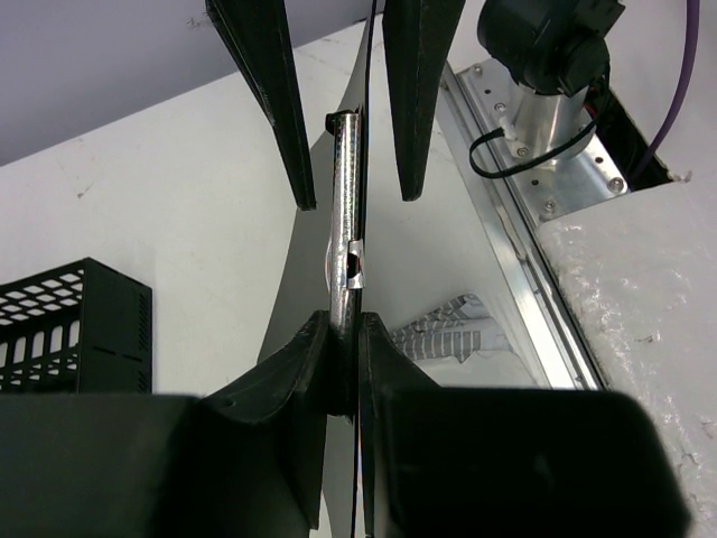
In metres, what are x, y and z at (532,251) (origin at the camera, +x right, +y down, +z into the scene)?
(0.155, -0.021, 0.395)

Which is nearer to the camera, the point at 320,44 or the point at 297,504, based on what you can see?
the point at 297,504

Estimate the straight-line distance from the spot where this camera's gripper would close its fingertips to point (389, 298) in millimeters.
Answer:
256

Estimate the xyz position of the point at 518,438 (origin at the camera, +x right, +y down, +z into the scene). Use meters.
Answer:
(0.012, 0.012, 0.032)

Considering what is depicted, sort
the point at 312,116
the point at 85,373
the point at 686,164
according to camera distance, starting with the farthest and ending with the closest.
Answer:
the point at 312,116
the point at 686,164
the point at 85,373

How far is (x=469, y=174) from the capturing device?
43.7cm

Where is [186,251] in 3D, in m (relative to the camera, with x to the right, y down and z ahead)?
(-0.192, -0.025, 0.478)

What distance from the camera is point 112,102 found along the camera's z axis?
23.90 inches

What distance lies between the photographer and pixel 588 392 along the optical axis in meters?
0.035

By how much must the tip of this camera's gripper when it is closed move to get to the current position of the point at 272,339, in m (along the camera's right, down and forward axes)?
(-0.077, 0.044, 0.261)

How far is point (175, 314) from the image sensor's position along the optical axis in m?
0.451

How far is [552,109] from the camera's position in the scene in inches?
14.08

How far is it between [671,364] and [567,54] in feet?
0.784

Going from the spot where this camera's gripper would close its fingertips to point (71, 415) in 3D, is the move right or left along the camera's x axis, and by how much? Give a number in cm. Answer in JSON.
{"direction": "left", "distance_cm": 1.7}

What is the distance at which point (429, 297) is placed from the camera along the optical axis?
15.58 inches

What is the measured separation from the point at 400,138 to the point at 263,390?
0.282 ft

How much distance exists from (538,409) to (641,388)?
0.361 m

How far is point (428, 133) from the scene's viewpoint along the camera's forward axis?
12.9 cm

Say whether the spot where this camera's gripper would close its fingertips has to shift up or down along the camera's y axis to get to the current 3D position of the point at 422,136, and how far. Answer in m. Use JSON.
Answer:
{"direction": "up", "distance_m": 0.057}

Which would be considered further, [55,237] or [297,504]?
[55,237]

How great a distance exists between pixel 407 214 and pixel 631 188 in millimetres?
201

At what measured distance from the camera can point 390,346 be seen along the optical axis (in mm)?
110

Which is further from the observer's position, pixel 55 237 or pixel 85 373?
pixel 55 237

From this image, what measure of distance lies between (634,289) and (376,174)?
260mm

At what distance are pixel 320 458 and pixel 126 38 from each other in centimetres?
61.7

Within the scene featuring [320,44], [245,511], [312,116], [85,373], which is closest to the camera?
[245,511]

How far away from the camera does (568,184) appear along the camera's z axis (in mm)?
391
